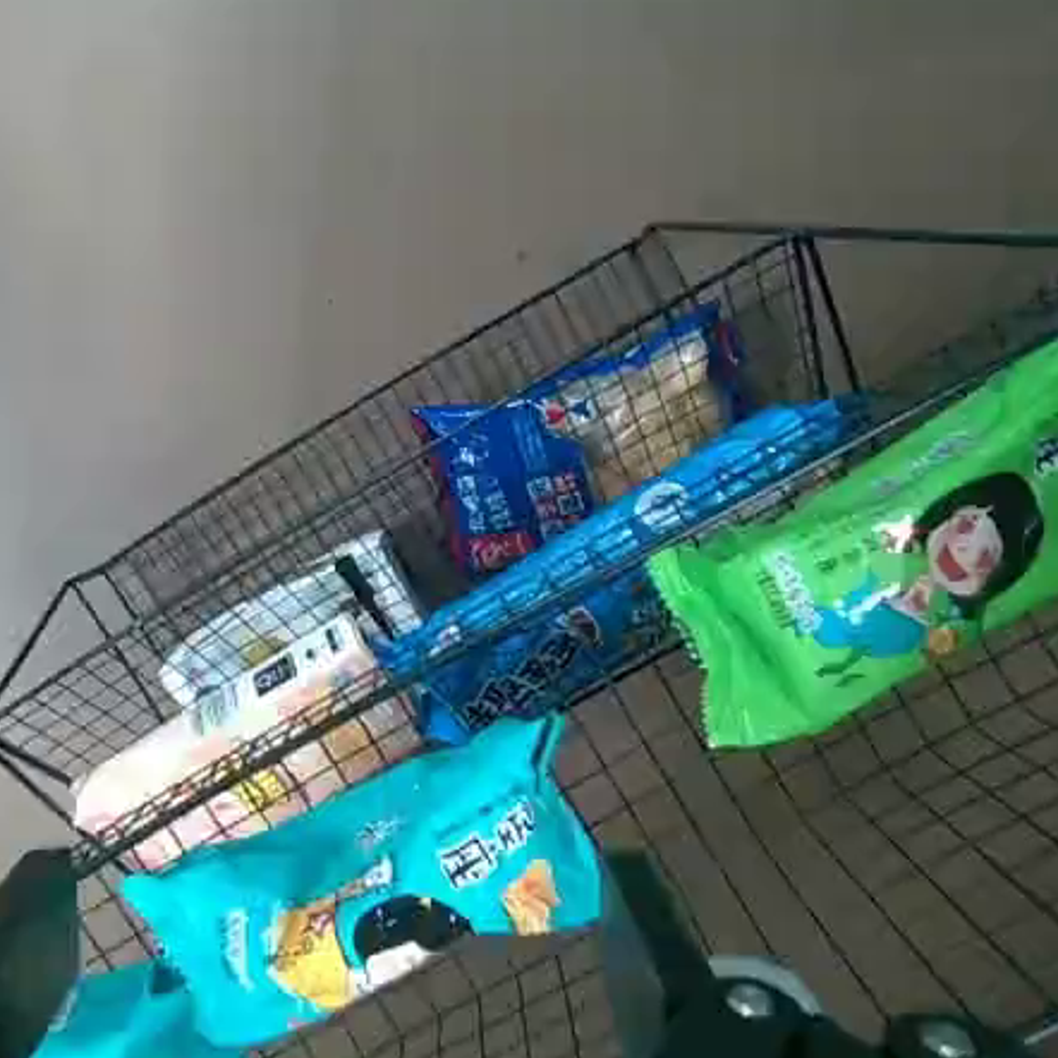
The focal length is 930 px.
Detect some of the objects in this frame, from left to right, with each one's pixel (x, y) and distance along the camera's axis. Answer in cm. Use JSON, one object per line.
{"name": "white snack package", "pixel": [216, 652], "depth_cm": 55.0}
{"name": "blue cookie package", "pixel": [271, 934], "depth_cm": 22.0}
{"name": "white snack package", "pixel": [331, 666], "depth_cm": 40.4}
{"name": "dark blue snack bag", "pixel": [508, 484], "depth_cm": 53.5}
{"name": "blue cookie package", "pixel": [513, 477], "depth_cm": 53.4}
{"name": "blue cookie package", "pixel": [549, 628], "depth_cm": 39.4}

